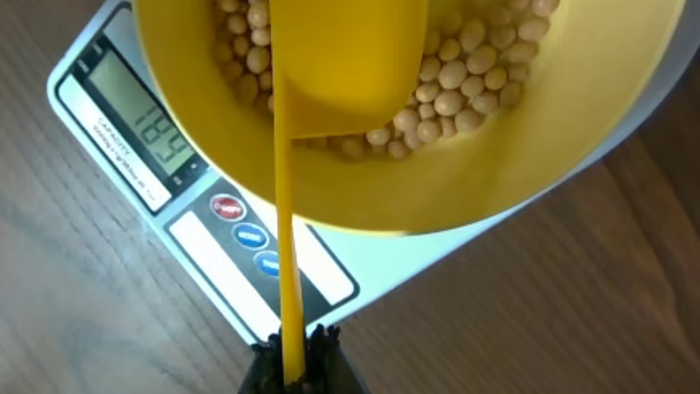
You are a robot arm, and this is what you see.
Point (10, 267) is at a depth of 248 mm.
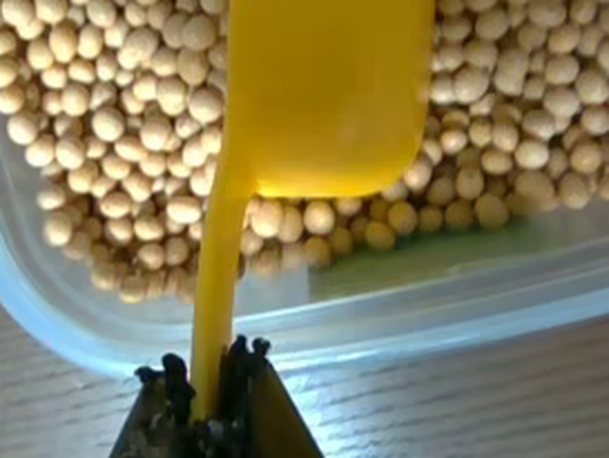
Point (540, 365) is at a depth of 220 mm.
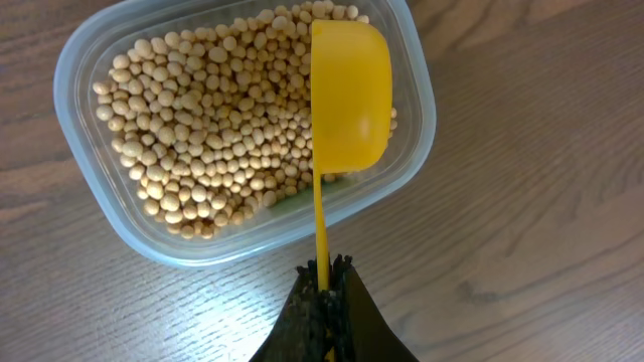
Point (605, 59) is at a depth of 288 mm.
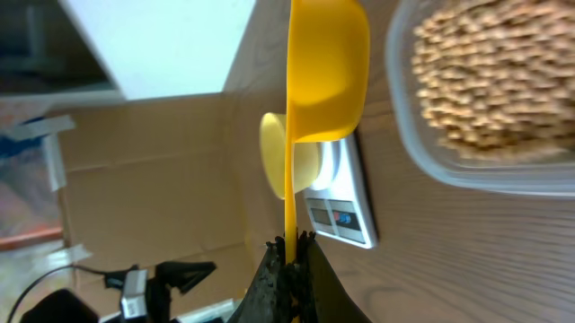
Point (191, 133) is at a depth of 1125 mm.
